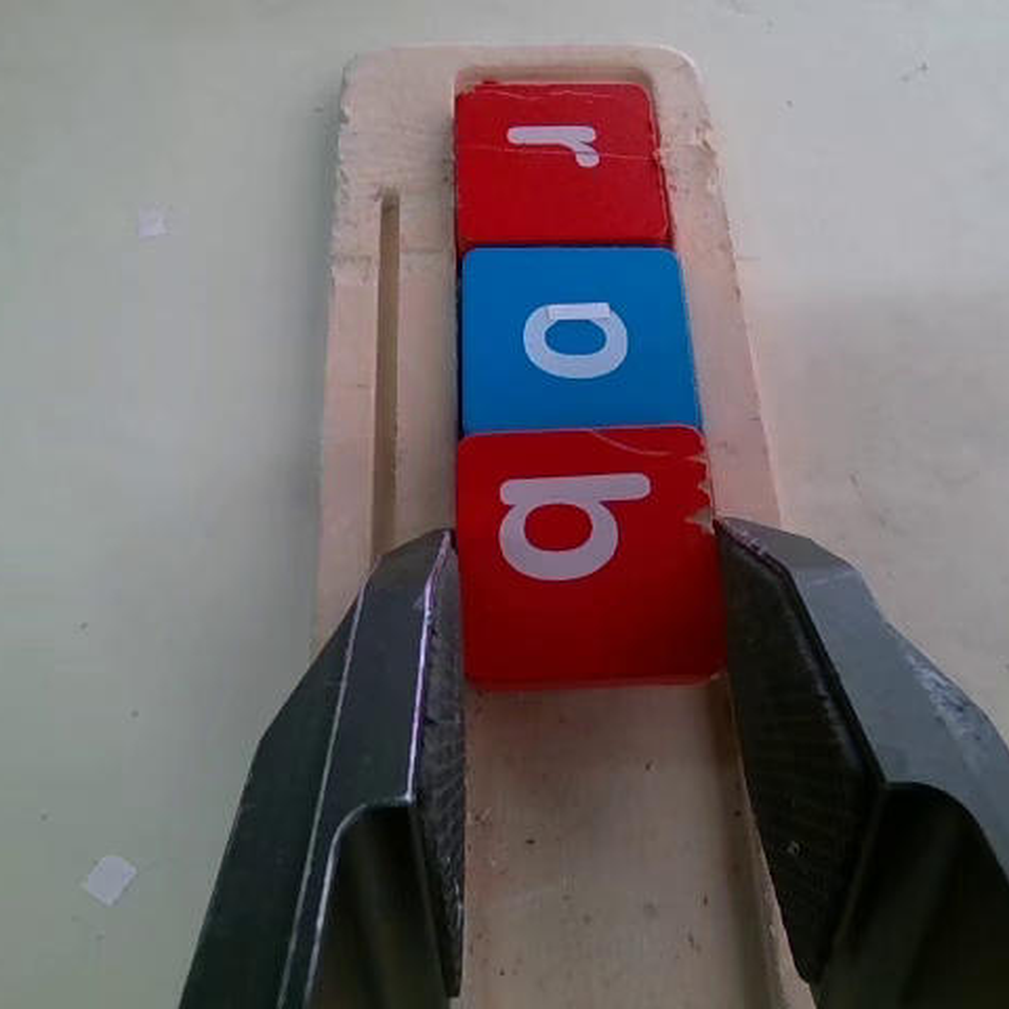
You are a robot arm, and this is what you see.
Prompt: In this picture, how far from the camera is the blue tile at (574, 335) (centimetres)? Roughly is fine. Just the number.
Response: 11

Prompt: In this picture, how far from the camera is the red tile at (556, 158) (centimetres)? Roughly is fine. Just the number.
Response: 13

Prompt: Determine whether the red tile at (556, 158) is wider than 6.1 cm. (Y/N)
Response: N.

